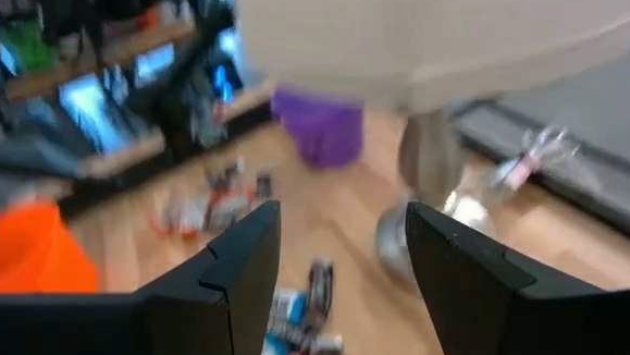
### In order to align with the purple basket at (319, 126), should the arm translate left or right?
In this image, the purple basket at (319, 126) sits on the gripper's left.

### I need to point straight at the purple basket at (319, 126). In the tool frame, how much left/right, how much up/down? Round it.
To line the gripper up with the purple basket at (319, 126) in its own frame, it should move 1 centimeter left and 7 centimeters down.

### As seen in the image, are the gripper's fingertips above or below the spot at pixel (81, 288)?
The gripper's fingertips appear above the spot at pixel (81, 288) in the image.

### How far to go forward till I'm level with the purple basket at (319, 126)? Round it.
The approach-axis offset between the TCP and the purple basket at (319, 126) is 39 centimeters.

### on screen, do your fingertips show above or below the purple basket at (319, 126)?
The fingertips appear below the purple basket at (319, 126) in the shot.

